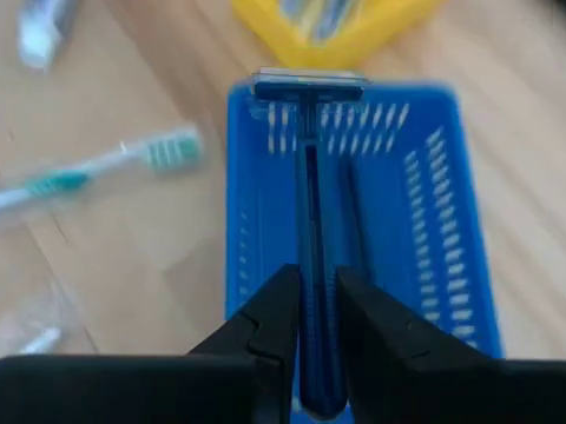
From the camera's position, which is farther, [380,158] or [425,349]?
[380,158]

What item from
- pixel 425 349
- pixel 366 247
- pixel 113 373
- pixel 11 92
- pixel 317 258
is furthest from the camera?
pixel 11 92

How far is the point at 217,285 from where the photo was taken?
21.0cm

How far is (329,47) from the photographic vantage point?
0.21 metres

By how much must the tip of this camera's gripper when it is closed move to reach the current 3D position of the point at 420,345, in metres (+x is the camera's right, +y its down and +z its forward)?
(0.011, 0.003, -0.047)

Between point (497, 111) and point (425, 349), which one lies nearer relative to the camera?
point (425, 349)

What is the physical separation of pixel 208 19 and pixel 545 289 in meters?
0.27

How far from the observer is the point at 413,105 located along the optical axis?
0.19 meters

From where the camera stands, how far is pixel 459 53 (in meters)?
0.26

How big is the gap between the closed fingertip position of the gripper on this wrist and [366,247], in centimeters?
11.0

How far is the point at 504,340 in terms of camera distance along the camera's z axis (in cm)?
20.8

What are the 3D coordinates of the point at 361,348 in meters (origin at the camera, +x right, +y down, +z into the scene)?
(0.016, 0.027, 0.076)

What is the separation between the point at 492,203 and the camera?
23.2 cm

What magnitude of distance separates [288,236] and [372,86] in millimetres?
90

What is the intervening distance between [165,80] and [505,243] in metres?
0.23

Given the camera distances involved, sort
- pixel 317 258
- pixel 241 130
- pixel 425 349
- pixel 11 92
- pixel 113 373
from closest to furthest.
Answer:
pixel 113 373 → pixel 425 349 → pixel 317 258 → pixel 241 130 → pixel 11 92

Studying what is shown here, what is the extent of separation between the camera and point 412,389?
0.05 m

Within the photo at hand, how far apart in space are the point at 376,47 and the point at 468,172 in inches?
4.79

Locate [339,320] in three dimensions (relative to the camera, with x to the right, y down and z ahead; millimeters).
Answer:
(13, 26, 92)

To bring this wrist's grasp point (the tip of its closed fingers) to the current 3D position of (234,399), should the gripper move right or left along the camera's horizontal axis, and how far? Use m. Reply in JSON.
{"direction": "left", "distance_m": 0.016}

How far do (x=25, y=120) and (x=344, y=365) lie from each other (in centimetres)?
24.3

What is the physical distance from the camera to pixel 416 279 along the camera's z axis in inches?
8.20

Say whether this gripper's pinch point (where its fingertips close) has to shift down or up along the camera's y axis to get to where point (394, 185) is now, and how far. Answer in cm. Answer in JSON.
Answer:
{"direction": "up", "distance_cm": 3.5}

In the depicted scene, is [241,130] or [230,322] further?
[241,130]

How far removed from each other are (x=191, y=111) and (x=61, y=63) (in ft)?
0.30

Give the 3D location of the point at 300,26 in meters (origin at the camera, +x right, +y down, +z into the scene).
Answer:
(0.011, -0.123, 0.255)

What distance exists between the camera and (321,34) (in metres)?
0.25
